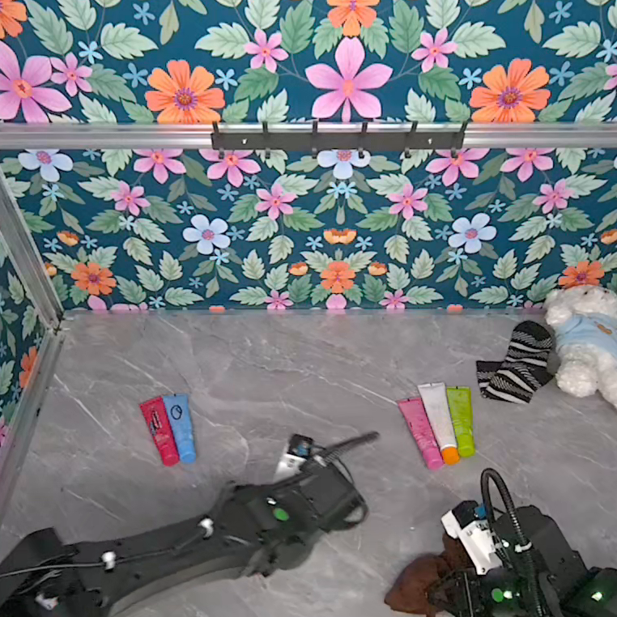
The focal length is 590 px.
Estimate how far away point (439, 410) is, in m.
1.049
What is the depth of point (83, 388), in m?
1.104
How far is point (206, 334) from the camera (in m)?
1.192
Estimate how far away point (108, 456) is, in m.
1.018
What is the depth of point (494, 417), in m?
1.064
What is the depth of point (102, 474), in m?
0.996
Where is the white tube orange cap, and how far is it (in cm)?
(437, 403), 106.2 cm
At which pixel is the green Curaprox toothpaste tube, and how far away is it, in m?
(460, 397), 1.082 m
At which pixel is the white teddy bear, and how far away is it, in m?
(596, 356), 1.046 m
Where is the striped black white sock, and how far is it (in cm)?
(531, 361), 111.8 cm
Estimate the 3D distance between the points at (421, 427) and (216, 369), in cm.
39.8
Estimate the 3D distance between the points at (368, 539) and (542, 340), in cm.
53.6
